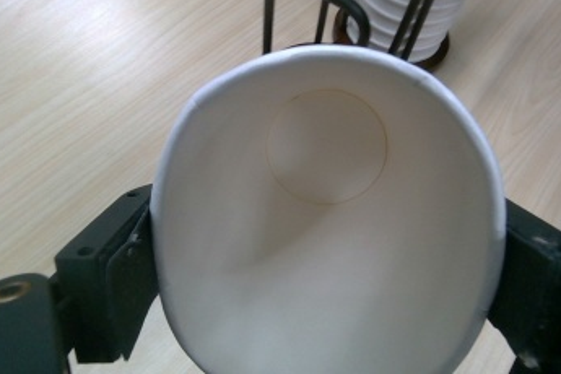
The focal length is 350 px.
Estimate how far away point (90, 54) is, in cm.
31.0
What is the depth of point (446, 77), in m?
0.318
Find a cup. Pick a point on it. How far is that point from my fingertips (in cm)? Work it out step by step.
Where the fingertips would meet: pixel (301, 202), depth ≈ 11.4 cm
Cup: pixel (330, 228), depth ≈ 13.0 cm
Ahead = object depth − fingertip depth = 13.0 − 11.4 = 1.6 cm
Right of the fingertips ≈ 1.2 cm
Down from the fingertips ≈ 1.1 cm
Straight-line distance = √(ahead² + right² + down²) = √(1.6² + 1.2² + 1.1²) = 2.3 cm
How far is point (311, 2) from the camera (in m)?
0.355
